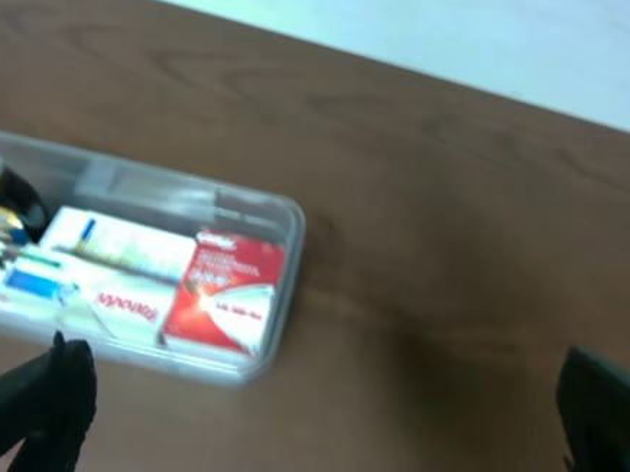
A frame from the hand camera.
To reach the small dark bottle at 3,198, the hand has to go left.
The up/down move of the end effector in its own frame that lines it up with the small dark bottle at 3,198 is 6.8 centimetres down.
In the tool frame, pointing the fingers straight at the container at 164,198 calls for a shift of 13.4 centimetres left and 7.9 centimetres down.
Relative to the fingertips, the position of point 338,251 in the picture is higher.
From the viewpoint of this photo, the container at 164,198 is 38.3 centimetres away.
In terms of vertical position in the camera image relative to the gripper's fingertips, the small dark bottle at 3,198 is further up.
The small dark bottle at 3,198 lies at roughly 35.5 centimetres from the camera.
